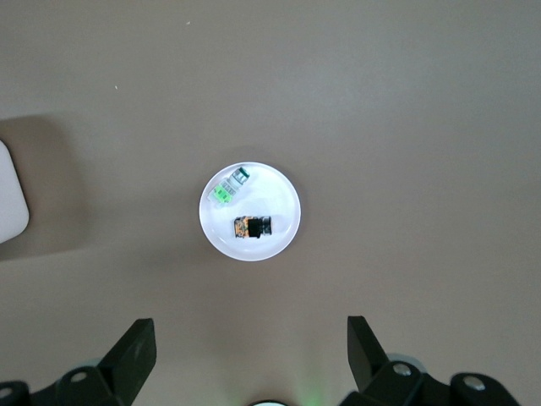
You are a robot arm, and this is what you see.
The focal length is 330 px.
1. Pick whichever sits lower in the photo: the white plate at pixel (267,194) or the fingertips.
the fingertips
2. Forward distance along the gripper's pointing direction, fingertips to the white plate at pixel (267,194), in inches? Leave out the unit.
17.5
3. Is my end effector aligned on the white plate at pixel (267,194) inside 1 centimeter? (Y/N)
N
